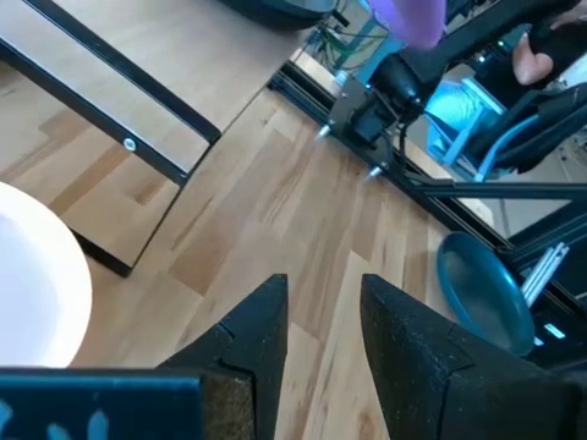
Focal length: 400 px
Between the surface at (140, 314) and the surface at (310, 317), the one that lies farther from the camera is the surface at (310, 317).
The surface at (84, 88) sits 8 in from the camera.
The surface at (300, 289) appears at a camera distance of 17 in.
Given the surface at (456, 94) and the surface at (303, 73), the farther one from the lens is the surface at (456, 94).
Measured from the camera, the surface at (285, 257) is 17 in away.
